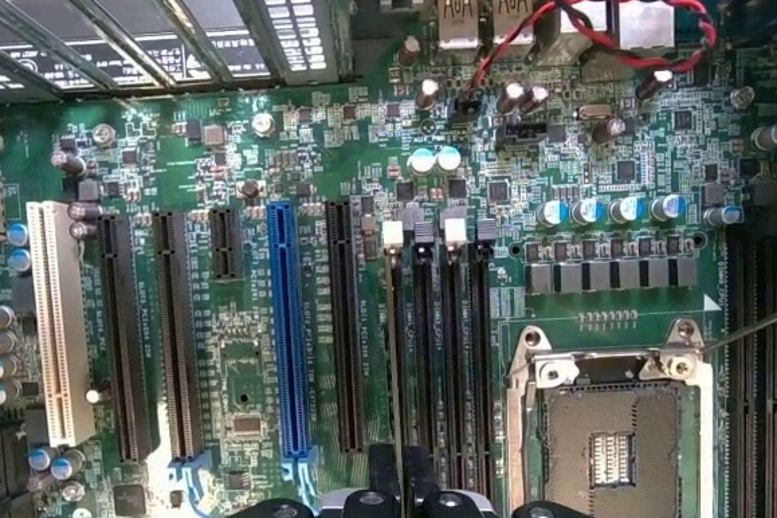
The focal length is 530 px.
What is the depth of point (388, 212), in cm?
19.3
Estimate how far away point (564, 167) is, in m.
0.191
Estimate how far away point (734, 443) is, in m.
0.197
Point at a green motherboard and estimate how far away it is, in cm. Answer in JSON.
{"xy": [239, 161], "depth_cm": 19.3}
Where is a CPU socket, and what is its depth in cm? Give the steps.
Position in the image: (613, 448)
Endpoints: (506, 443), (713, 435)
Apparent size = sqrt((713 - 506)^2 + (443 - 435)^2) = 207 px
Actual size ≈ 7.8 cm
Depth = focal length * actual size / apparent size = 530 * 7.8 / 207 = 20.0 cm
